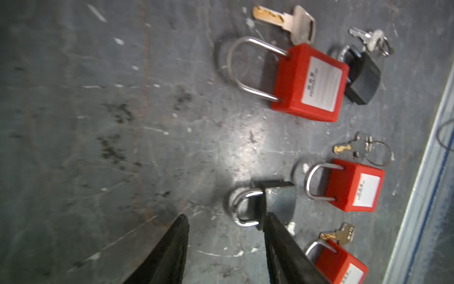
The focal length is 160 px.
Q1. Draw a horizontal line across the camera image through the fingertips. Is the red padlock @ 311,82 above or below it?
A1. above

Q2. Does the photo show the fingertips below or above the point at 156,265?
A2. above

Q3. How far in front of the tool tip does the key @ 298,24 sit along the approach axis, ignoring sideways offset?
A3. about 7.3 cm

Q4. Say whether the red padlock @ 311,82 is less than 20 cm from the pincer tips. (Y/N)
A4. Y

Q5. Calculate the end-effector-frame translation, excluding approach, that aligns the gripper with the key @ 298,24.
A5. right 5.3 cm, up 10.3 cm

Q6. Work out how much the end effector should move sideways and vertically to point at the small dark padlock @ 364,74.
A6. right 11.7 cm, up 7.0 cm

